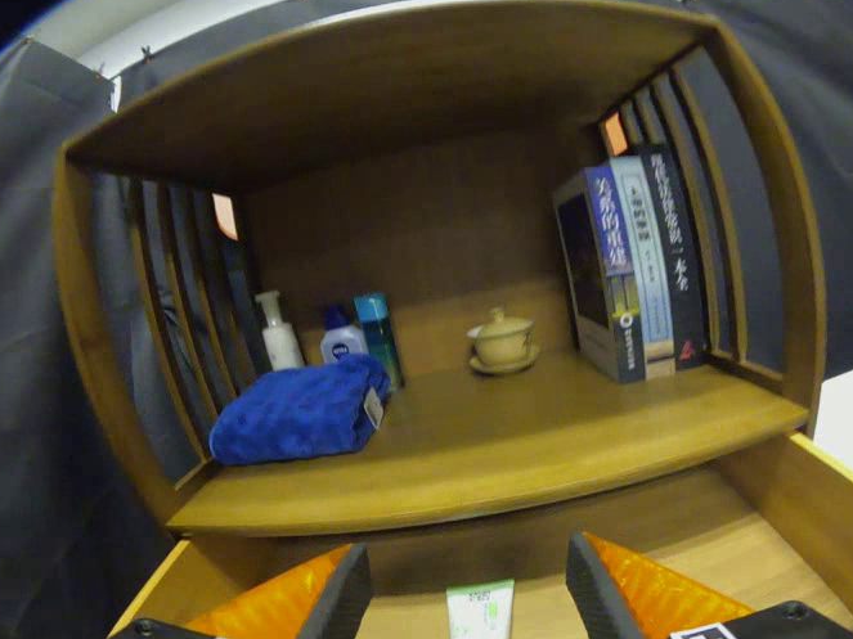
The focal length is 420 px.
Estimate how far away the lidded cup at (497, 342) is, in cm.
54.9
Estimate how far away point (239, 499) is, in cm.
32.4
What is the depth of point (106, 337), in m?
0.25
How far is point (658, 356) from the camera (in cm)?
41.6
